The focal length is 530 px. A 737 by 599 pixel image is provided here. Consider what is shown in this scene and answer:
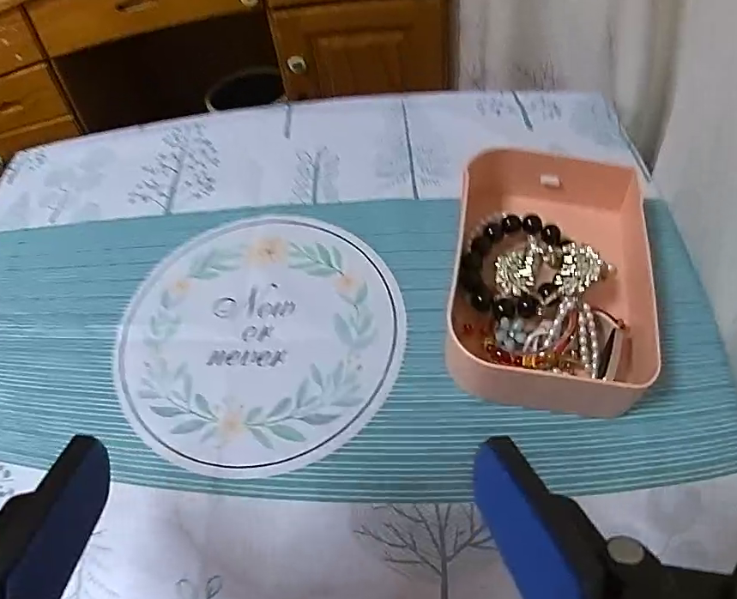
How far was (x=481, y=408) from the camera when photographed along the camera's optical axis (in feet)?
0.998

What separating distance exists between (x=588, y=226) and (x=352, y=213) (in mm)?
183

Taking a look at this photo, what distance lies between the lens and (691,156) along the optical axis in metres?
0.334

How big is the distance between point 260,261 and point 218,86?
3.578ft

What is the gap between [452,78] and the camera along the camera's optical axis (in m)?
1.004

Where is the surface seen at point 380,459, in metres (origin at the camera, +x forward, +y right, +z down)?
(0.291, 0.008, 0.091)

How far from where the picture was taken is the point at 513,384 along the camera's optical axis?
284mm

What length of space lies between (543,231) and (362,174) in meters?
0.155

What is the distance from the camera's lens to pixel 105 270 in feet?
1.268

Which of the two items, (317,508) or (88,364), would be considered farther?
(88,364)

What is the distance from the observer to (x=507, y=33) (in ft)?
2.020

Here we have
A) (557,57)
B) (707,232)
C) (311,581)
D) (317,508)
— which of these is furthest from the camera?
(557,57)

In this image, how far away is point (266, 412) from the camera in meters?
0.311

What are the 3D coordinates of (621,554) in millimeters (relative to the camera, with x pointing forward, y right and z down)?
(78, 47, 44)

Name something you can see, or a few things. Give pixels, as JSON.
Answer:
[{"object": "black round-bead bracelet", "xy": [485, 248]}]

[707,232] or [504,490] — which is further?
[707,232]

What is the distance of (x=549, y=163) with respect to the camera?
362mm

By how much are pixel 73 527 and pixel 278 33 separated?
1.003 meters
